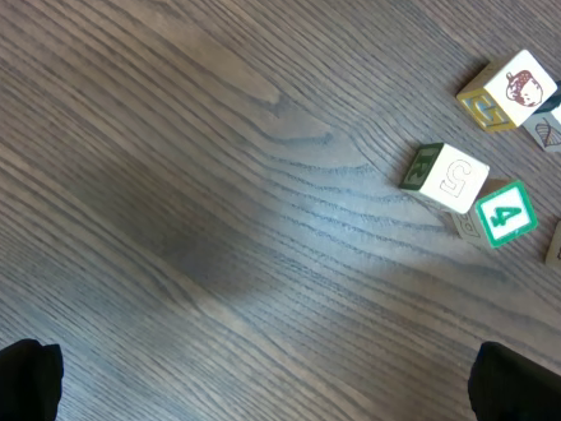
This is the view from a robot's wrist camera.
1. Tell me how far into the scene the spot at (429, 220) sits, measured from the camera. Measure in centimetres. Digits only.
26.6
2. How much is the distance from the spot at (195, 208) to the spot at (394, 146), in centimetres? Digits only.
12.7
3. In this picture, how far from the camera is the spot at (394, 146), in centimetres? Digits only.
25.9
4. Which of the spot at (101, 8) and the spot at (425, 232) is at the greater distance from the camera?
spot at (425, 232)
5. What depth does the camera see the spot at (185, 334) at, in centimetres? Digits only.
25.3
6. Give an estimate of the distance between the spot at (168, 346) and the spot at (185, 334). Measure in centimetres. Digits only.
1.3
